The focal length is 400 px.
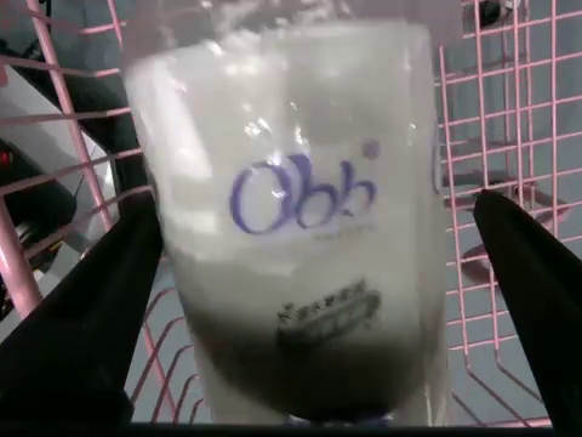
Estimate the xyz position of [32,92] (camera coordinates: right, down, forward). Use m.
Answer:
(-0.381, -0.185, 0.573)

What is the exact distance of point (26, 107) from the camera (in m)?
0.580

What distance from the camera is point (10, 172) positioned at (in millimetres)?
609

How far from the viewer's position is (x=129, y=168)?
72.0 centimetres

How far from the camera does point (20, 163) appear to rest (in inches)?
23.83

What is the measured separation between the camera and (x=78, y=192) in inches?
24.50

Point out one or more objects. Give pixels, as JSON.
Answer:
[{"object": "white pack", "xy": [291, 219]}]

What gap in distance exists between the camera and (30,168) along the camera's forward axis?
1.997 ft

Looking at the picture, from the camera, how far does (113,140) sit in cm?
68.9

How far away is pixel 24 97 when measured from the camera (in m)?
0.576
